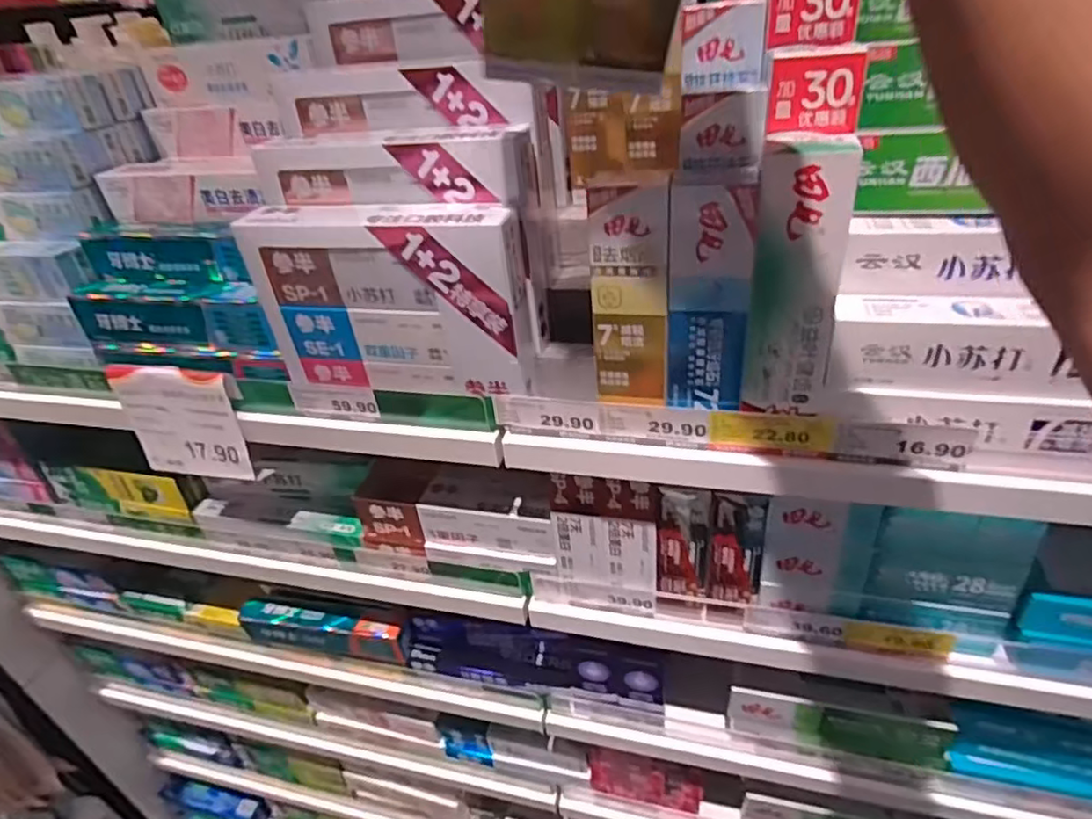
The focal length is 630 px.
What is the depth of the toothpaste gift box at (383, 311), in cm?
53.2
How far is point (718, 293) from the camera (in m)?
0.440
